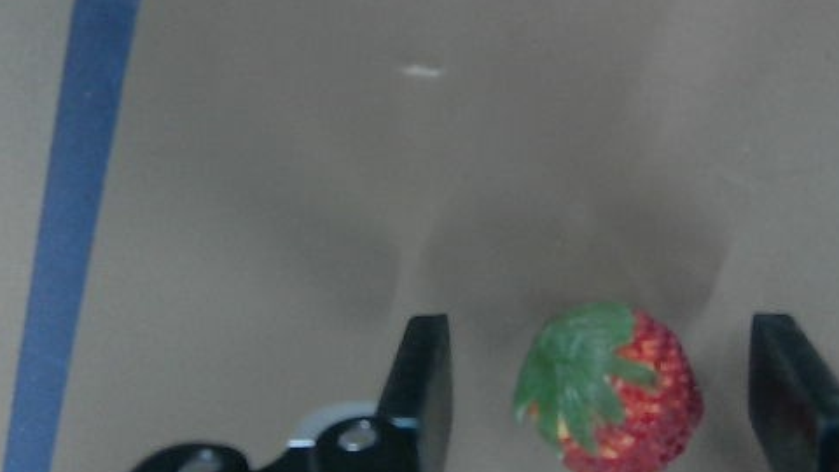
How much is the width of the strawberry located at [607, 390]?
Around 32 mm.
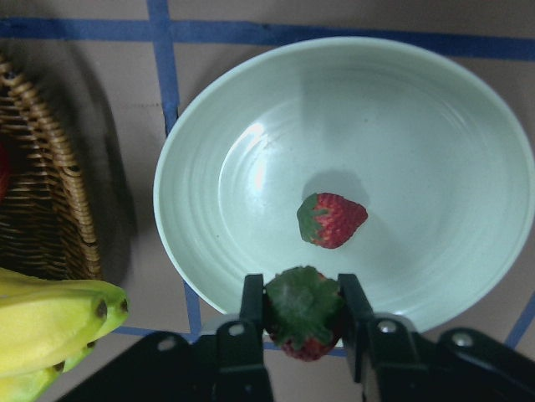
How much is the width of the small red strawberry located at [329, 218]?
Around 32 mm.
